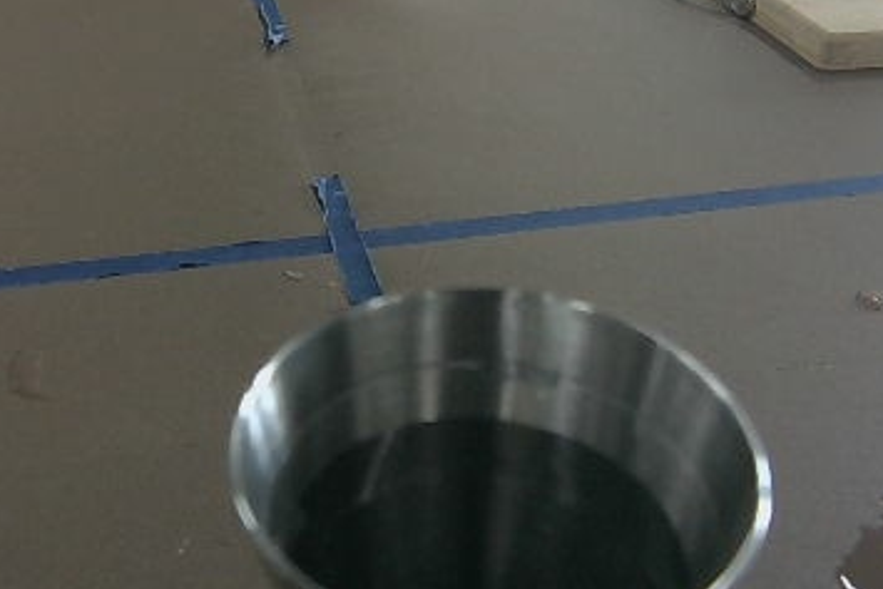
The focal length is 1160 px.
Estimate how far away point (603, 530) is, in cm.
14.1
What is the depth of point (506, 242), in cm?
35.6
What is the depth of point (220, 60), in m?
0.477
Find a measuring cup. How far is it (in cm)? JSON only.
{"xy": [498, 490], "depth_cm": 14.7}
